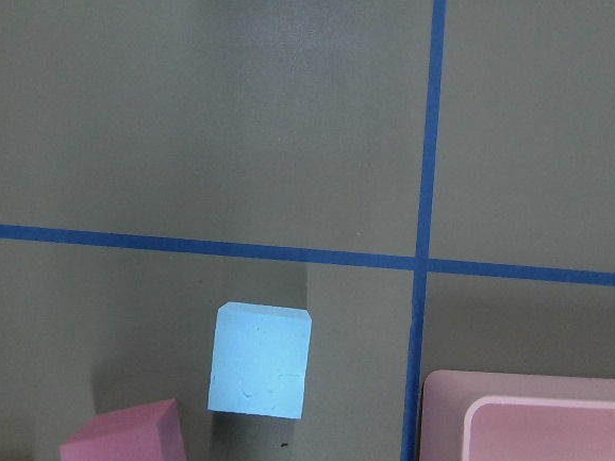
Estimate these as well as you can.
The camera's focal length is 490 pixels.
lens-to-spot at pixel [582, 201] distance: 39.0 centimetres
camera depth of the spot at pixel [429, 264]: 38.0 centimetres
the spot at pixel [13, 366] depth value: 35.6 centimetres
viewer distance to the spot at pixel [227, 280]: 36.9 centimetres
depth reading for the spot at pixel [167, 362]: 36.4 centimetres
